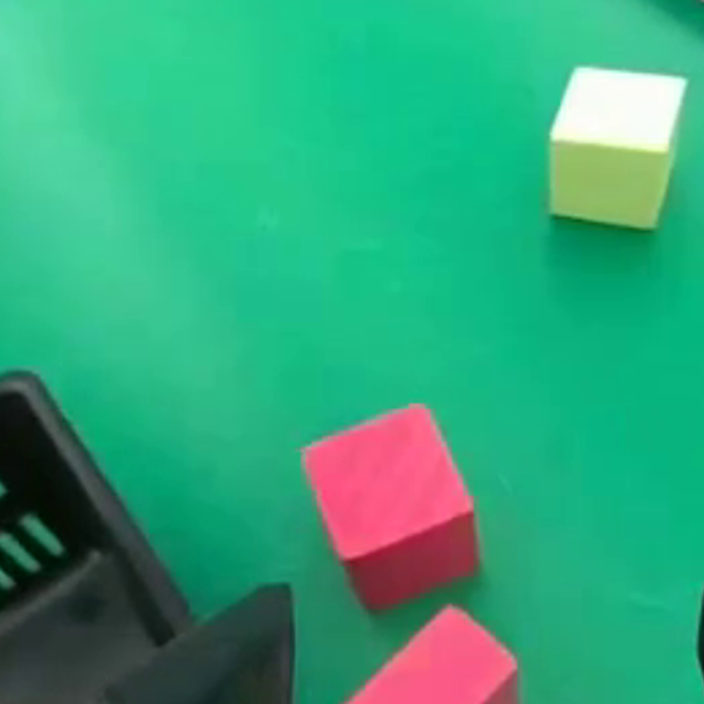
Q: For the longest reach from an image edge to the yellow-green cube seen at (616,123), should the arm enter from the left or right edge?
(A) left
(B) right
A: (A) left
Q: Turning the photo upside down by spinning it 180 degrees, on which side would the yellow-green cube seen at (616,123) appear, left or right?
(A) left
(B) right
A: (A) left
